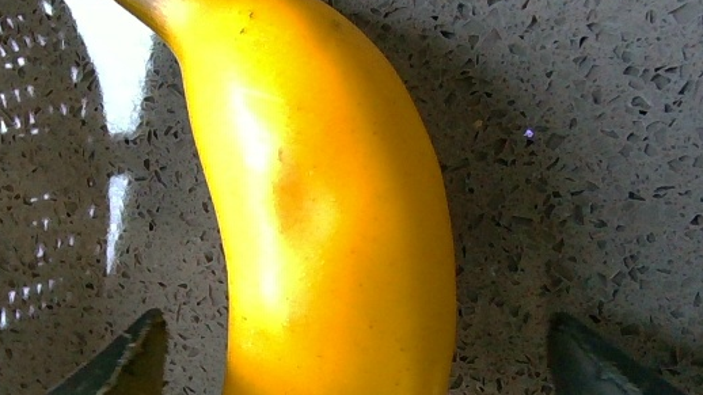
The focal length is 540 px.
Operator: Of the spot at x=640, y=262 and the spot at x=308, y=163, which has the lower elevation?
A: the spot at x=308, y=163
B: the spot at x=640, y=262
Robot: B: the spot at x=640, y=262
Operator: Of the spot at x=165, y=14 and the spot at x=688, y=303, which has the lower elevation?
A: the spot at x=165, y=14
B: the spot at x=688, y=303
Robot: B: the spot at x=688, y=303
